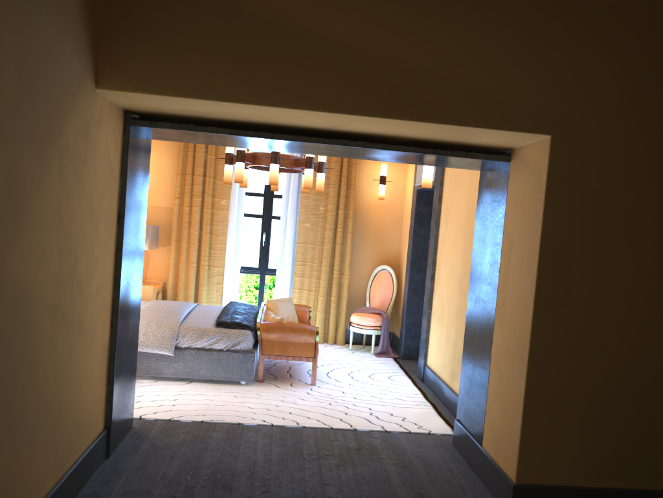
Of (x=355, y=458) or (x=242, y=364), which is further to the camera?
(x=242, y=364)

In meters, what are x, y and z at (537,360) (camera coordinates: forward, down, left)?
(3.30, 0.57, -1.18)

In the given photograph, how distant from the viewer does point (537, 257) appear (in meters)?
3.27

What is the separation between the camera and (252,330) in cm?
563

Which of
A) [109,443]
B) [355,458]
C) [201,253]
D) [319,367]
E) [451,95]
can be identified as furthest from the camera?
[201,253]

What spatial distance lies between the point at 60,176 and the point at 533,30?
258cm

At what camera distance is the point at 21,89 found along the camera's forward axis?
2.18m

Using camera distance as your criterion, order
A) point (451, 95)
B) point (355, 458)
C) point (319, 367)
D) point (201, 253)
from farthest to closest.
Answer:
point (201, 253) > point (319, 367) > point (355, 458) > point (451, 95)

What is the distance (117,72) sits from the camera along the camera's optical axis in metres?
3.00

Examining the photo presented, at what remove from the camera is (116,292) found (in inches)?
142

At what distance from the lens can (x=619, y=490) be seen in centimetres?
337

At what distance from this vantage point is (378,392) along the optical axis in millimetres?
5675

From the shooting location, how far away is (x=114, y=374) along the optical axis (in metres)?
3.65

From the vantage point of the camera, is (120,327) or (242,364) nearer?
(120,327)

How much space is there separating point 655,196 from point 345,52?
1.95 m

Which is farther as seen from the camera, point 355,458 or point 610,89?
point 355,458

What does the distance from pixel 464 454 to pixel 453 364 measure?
1.27m

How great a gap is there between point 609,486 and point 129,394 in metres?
3.17

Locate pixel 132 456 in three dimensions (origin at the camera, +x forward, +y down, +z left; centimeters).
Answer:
(374, 127, 130)

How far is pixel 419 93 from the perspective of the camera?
3145mm

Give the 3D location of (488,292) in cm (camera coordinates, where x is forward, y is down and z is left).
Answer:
(398, 22, -109)

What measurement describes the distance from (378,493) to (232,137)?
2401mm

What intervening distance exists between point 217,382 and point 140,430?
4.64 feet
